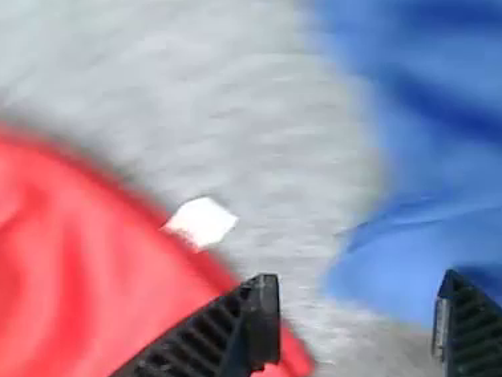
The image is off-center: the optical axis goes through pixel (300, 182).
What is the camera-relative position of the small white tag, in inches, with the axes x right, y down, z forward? (-1.5, 0.5, 8.7)
